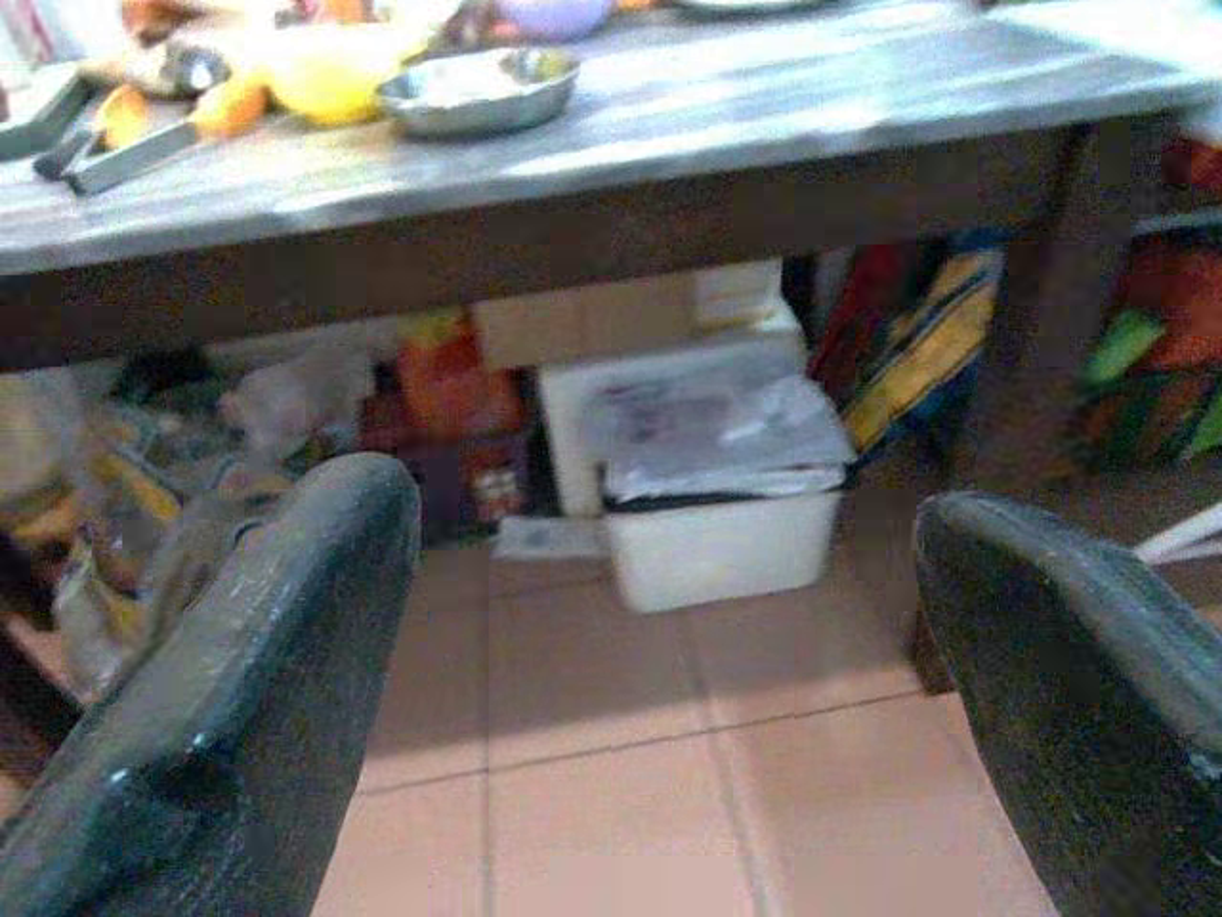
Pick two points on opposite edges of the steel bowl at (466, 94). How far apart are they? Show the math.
Physical span ≈ 13.0 cm
Edge pixels: (380, 106), (573, 81)
Apparent span = √((573 - 380)² + (106 - 81)²) = 195 px
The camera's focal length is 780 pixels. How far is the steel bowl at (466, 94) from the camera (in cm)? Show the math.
Depth = focal length · physical span / apparent span = 780 · 13.0 / 195 = 52.0 cm
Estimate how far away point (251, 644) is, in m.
0.06
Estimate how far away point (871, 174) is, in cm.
50.9
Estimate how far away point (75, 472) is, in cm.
99.9
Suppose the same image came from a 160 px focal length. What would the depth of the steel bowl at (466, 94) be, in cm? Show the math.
Depth = focal length · physical span / apparent span = 160 · 13.0 / 195 = 10.7 cm
